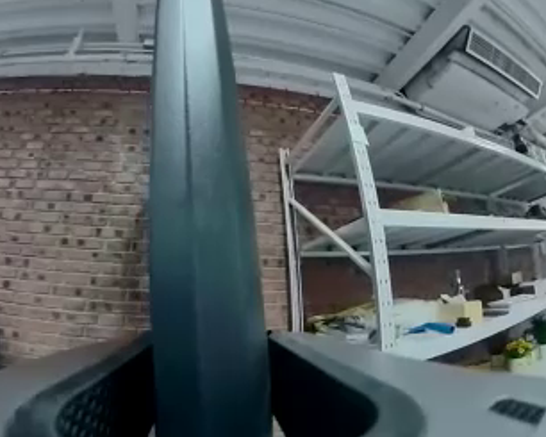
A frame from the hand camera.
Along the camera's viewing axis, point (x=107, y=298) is 1.04 metres out.
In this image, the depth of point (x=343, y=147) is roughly 1.24 metres.
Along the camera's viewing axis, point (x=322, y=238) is 1.18 metres out.
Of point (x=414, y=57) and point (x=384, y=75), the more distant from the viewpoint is point (x=384, y=75).
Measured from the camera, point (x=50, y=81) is 1.18 metres away.
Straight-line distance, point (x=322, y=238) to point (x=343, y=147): 0.43 metres.
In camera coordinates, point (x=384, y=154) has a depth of 1.32 metres.
